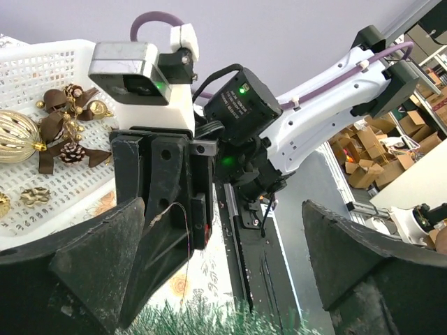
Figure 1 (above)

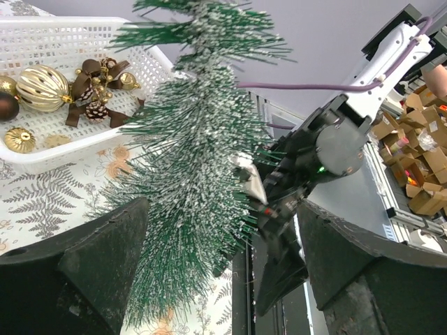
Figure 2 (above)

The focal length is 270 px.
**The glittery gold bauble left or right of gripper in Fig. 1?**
left

